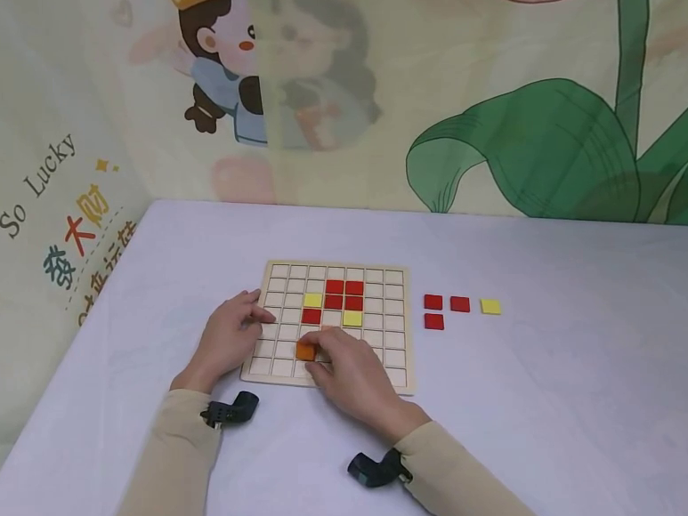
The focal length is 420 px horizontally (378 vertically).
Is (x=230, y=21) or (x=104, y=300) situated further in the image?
(x=104, y=300)

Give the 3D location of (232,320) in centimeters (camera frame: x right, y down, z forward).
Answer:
(-14.3, 8.9, 52.5)

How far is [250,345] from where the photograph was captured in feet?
1.697

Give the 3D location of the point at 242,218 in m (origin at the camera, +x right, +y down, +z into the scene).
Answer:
(-0.182, -0.079, 0.741)

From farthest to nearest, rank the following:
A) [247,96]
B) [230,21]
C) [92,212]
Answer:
1. [92,212]
2. [247,96]
3. [230,21]

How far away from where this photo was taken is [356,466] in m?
0.445

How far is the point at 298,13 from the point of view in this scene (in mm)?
477

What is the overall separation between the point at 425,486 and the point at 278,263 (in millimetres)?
391

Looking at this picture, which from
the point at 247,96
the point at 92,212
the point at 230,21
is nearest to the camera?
the point at 230,21

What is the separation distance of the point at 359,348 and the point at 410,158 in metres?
0.343

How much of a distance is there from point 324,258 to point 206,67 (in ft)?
1.120

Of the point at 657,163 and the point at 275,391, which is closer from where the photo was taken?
the point at 275,391

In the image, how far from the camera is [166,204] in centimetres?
76.0

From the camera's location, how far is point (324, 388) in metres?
0.490

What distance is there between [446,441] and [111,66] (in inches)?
25.53

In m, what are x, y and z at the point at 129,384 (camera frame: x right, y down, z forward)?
(-0.278, 0.183, 0.513)

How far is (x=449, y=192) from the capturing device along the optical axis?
712 mm

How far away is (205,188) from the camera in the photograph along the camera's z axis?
29.01 inches

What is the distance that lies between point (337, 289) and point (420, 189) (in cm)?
23.7

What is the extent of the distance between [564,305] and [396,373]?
269 millimetres

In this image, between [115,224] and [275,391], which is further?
[115,224]

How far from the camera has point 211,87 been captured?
1.881ft

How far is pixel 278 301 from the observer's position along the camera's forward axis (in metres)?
0.609
